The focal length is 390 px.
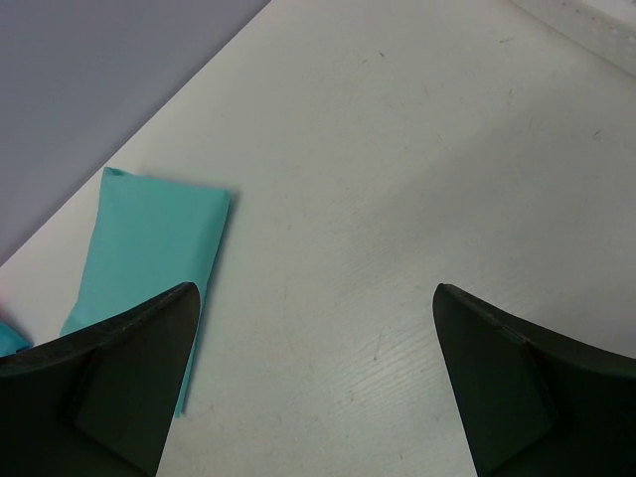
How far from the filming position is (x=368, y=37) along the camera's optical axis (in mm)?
371

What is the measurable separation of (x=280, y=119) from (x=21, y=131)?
345mm

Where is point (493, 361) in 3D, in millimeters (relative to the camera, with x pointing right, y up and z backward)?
(44, -31, -96)

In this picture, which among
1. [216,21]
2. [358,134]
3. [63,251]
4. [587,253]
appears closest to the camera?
[587,253]

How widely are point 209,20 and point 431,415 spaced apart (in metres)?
0.470

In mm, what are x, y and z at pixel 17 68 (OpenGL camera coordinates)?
(-326, 185, -423)

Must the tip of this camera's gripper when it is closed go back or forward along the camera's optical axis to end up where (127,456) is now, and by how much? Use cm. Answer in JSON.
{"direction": "back", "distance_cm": 5.3}

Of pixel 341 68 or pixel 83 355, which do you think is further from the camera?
pixel 341 68

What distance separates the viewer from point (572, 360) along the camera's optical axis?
0.073 metres

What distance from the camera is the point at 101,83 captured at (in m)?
0.474

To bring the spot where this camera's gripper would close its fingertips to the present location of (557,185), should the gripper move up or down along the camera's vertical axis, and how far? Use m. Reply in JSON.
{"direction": "up", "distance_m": 0.054}

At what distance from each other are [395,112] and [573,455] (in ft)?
1.014

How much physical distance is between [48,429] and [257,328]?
11.80 inches

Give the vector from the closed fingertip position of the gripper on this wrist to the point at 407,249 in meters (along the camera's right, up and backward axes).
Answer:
(0.075, 0.009, -0.157)

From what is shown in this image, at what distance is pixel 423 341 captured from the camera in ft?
0.937

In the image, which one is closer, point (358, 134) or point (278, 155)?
point (358, 134)

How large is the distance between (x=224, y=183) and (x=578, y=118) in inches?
12.80

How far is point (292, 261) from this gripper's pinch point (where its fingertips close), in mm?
211

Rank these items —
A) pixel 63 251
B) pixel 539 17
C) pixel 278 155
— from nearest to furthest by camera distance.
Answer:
pixel 539 17
pixel 278 155
pixel 63 251

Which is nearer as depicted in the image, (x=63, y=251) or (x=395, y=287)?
(x=395, y=287)

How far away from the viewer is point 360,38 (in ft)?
1.233

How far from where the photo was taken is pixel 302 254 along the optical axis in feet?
1.167

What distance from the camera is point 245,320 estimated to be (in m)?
0.372

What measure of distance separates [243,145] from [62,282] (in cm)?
35.4

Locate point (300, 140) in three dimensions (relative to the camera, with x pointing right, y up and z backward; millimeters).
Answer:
(-15, 95, -386)

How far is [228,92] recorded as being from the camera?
458 mm

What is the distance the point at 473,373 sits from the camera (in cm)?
10.8
